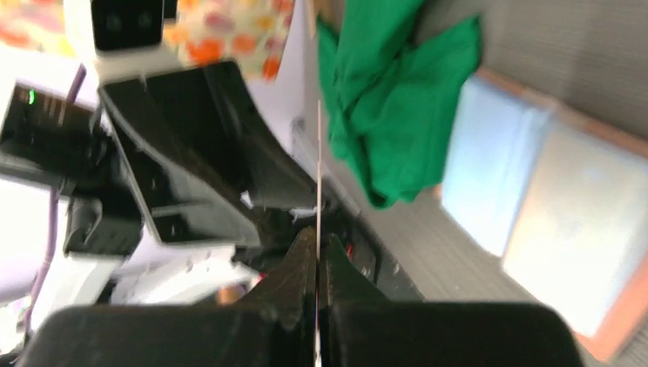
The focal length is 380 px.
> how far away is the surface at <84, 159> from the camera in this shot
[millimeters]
approx. 273 mm
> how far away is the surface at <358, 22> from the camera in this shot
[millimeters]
approx. 273 mm
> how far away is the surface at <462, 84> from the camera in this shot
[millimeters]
approx. 234 mm
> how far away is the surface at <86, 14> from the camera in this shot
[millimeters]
approx. 210 mm
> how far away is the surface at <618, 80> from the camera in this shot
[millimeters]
approx. 153 mm
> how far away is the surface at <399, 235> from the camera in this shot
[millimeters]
approx. 371 mm
